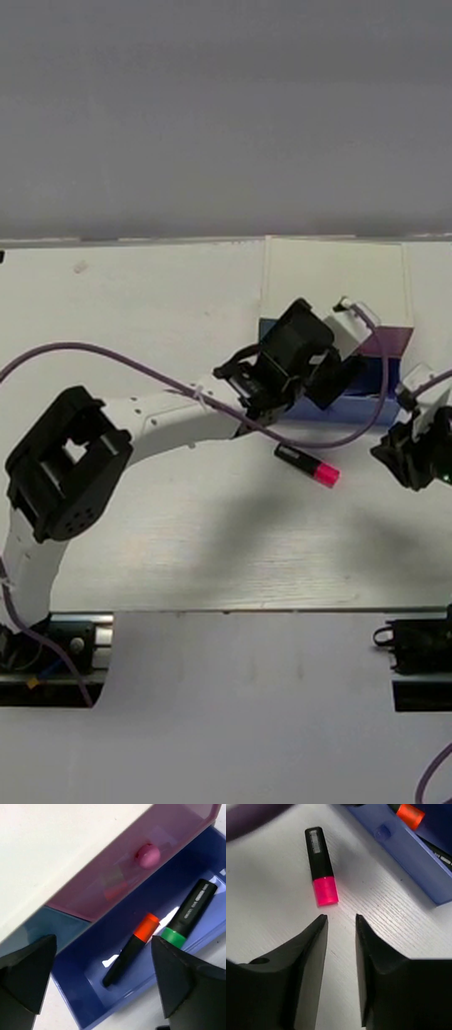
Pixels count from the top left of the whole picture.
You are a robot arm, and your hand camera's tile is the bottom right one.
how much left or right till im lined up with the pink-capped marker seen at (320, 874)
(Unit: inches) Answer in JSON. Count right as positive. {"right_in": -1.2}
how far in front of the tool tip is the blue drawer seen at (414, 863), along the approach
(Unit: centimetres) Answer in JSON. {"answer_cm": 11.5}
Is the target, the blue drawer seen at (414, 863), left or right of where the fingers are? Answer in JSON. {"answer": "right"}
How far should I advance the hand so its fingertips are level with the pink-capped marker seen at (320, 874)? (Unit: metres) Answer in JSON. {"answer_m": 0.115}
